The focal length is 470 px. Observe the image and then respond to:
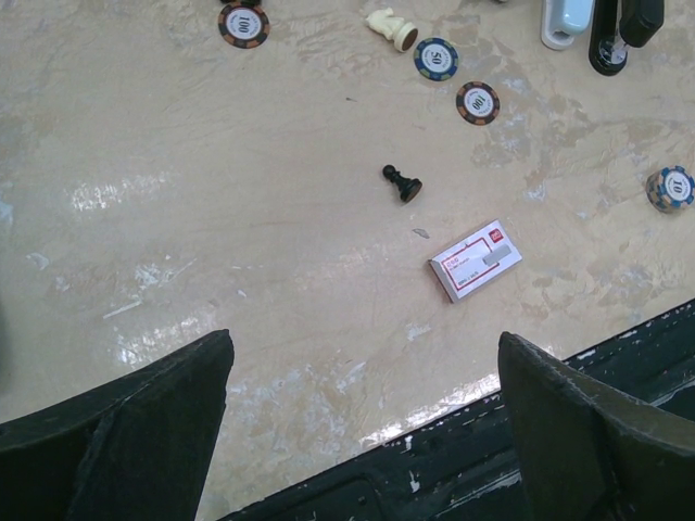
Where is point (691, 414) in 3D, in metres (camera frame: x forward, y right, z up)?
(0.371, 0.295, -0.132)

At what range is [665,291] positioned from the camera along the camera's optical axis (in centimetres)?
39.5

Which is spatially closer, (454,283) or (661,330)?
(454,283)

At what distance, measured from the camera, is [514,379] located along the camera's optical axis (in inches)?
4.98

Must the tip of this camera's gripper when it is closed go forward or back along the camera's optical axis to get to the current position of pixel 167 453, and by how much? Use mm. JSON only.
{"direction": "back", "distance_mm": 43}

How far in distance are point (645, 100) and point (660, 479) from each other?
1.561 feet

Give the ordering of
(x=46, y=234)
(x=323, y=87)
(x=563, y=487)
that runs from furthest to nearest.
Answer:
(x=323, y=87) → (x=46, y=234) → (x=563, y=487)

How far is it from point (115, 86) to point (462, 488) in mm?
400

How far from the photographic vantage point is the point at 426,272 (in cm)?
37.2

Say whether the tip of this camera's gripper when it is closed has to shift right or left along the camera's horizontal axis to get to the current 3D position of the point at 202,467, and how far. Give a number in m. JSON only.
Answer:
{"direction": "left", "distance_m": 0.044}

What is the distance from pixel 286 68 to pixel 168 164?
120mm

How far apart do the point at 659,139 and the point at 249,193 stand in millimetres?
382

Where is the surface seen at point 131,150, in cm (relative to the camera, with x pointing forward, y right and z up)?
(35.9, -15.8, 8.1)

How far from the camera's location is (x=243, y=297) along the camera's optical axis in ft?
1.155

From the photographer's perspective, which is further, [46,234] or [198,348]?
[46,234]

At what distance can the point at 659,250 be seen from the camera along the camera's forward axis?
0.401 metres

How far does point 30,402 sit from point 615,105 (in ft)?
1.733

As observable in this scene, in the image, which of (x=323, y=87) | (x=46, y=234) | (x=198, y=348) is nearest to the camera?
(x=198, y=348)

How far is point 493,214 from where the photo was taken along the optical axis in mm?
386

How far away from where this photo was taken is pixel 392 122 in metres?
0.387

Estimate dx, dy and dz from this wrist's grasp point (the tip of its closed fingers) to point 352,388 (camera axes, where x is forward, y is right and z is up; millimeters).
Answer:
(203, -2, -70)

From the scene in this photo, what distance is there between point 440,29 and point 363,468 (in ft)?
1.210

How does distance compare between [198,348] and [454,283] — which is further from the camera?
[454,283]

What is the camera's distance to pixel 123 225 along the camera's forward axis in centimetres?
35.0

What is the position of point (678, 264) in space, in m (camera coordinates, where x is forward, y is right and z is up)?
(0.401, 0.305, -0.003)

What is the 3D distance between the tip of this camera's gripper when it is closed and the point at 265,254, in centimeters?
22.3

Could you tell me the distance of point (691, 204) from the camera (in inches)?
16.21
